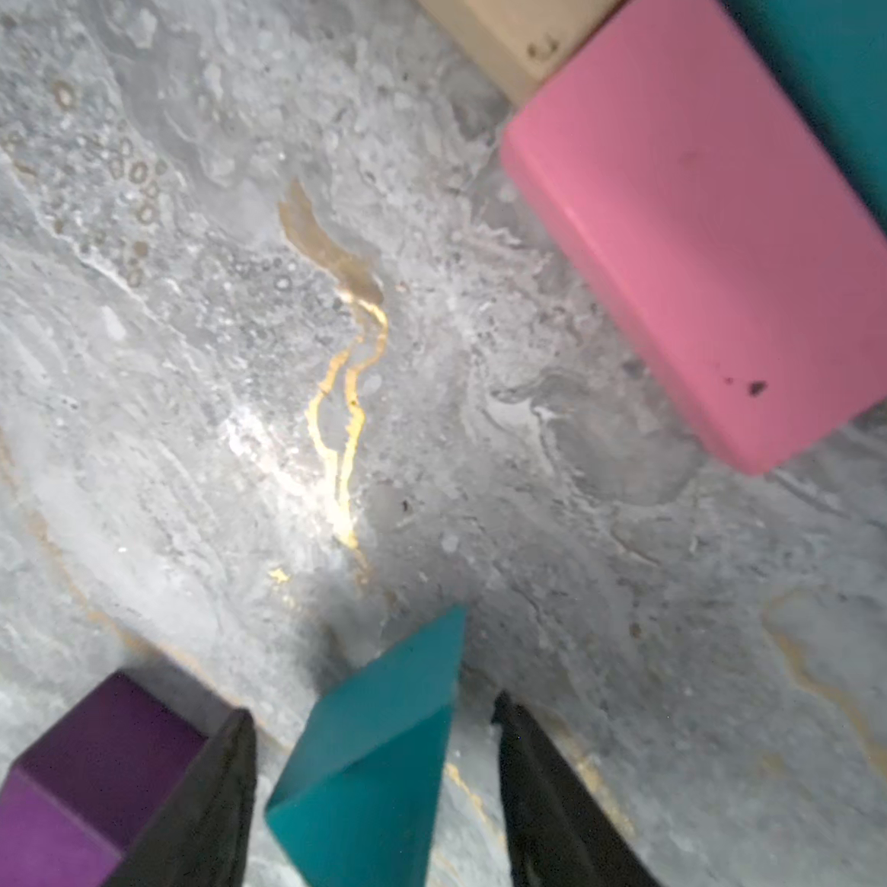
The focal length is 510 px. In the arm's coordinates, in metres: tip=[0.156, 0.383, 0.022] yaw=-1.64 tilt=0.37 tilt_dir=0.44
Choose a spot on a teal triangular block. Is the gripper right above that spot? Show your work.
Teal triangular block: pixel (368, 783)
Where the gripper would land: (384, 738)
Gap right in the picture ≈ 0.000 m
Gap up in the picture ≈ 0.002 m
Picture right, in the arm's axes = (cos(yaw), sin(yaw)) = (cos(-1.64), sin(-1.64)) = (-0.069, -0.998)
Picture up, in the arm's axes = (-sin(yaw), cos(yaw)) = (0.998, -0.069)
Move = gap right * picture right + gap up * picture up = 0.000 * (-0.069, -0.998) + 0.002 * (0.998, -0.069) = (0.002, 0.000) m
New position = tip + move = (0.156, 0.383) + (0.002, 0.000) = (0.158, 0.383) m
Distance to move = sqrt(0.002^2 + 0.000^2) = 0.002 m
Lined up (within 0.02 m)? 0.002 < 0.02, so yes
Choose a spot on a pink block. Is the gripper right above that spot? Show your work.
Pink block: pixel (717, 237)
Where the gripper would land: (384, 738)
Gap right in the picture ≈ 0.048 m
Gap up in the picture ≈ 0.080 m
Picture right, in the arm's axes = (cos(yaw), sin(yaw)) = (cos(-1.64), sin(-1.64)) = (-0.069, -0.998)
Picture up, in the arm's axes = (-sin(yaw), cos(yaw)) = (0.998, -0.069)
Move = gap right * picture right + gap up * picture up = 0.048 * (-0.069, -0.998) + 0.080 * (0.998, -0.069) = (0.077, -0.053) m
New position = tip + move = (0.156, 0.383) + (0.077, -0.053) = (0.233, 0.330) m
Distance to move = sqrt(0.077^2 + (-0.053)^2) = 0.093 m
Lined up (within 0.02 m)? 0.093 >= 0.02, so no
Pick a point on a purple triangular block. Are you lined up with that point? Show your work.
Purple triangular block: pixel (84, 792)
Where the gripper would land: (384, 738)
Gap right in the picture ≈ -0.057 m
Gap up in the picture ≈ -0.012 m
Picture right, in the arm's axes = (cos(yaw), sin(yaw)) = (cos(-1.64), sin(-1.64)) = (-0.069, -0.998)
Picture up, in the arm's axes = (-sin(yaw), cos(yaw)) = (0.998, -0.069)
Move = gap right * picture right + gap up * picture up = -0.057 * (-0.069, -0.998) + (-0.012) * (0.998, -0.069) = (-0.008, 0.058) m
New position = tip + move = (0.156, 0.383) + (-0.008, 0.058) = (0.148, 0.441) m
Distance to move = sqrt((-0.008)^2 + 0.058^2) = 0.059 m
Lined up (within 0.02 m)? 0.059 >= 0.02, so no
